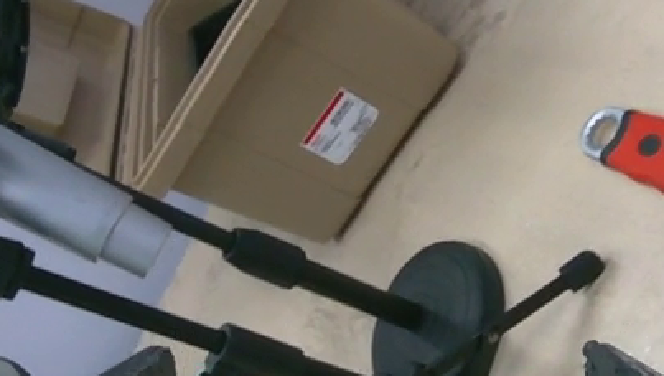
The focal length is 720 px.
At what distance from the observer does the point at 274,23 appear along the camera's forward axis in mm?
405

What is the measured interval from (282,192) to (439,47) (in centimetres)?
13.9

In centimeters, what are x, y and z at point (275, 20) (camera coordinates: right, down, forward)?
(-3.1, -9.6, 40.6)

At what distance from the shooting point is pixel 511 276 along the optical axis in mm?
381

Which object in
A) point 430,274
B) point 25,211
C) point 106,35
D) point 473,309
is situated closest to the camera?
point 25,211

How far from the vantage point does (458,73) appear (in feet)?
1.569

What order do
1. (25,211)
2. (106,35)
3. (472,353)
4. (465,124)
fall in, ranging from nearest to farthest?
(25,211)
(472,353)
(465,124)
(106,35)

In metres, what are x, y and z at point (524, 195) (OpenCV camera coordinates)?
(0.107, 0.004, 0.390)

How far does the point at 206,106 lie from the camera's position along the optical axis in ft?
1.358

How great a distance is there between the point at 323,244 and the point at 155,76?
0.182 m

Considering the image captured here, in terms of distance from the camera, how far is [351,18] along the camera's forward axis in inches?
16.65

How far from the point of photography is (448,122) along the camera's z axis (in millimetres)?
471

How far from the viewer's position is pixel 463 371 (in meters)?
0.355

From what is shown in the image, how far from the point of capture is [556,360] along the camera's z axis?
33.8cm

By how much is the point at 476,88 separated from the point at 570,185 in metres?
0.116

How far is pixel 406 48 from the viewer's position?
0.448 meters

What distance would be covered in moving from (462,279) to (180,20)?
1.271 feet

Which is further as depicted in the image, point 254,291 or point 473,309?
point 254,291

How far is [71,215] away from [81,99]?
0.985 ft

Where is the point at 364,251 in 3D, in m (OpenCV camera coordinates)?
(0.024, 0.044, 0.507)

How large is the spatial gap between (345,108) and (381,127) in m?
0.032

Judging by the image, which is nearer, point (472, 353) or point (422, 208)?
point (472, 353)

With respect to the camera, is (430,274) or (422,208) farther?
(422,208)
